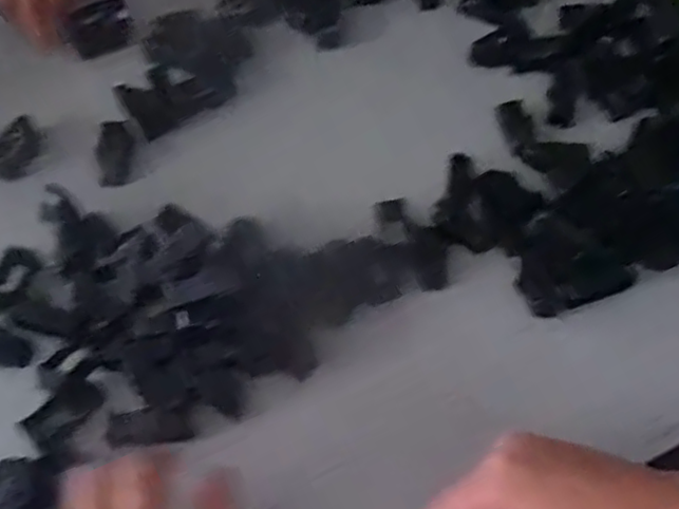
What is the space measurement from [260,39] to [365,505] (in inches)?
15.12

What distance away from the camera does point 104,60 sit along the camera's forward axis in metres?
0.581

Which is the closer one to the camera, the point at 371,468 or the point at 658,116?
the point at 371,468

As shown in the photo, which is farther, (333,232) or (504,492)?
(333,232)

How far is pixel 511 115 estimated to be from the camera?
54.0 centimetres

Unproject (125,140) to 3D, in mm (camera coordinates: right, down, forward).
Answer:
(-161, -85, 528)

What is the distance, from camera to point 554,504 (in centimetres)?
31.6

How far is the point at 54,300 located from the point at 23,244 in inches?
2.25

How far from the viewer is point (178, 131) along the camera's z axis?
55.2 centimetres

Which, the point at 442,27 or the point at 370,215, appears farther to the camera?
the point at 442,27

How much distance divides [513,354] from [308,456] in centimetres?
14.4

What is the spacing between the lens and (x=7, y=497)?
14.60 inches

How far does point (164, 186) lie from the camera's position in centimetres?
52.5

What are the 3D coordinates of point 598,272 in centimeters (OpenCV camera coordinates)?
(16.9, 1.3, 46.6)

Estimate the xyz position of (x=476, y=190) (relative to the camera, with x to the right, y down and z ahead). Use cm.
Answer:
(9.6, -4.4, 49.6)

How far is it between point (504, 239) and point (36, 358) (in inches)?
12.48

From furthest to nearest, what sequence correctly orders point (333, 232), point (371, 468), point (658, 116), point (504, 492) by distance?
point (658, 116) → point (333, 232) → point (371, 468) → point (504, 492)

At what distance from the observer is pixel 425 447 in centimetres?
42.3

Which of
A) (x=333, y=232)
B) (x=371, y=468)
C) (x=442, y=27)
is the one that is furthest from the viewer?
(x=442, y=27)

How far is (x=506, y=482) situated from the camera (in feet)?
1.063

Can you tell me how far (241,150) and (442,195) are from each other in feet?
0.548

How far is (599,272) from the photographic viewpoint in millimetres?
466

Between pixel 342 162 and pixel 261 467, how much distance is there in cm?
24.9
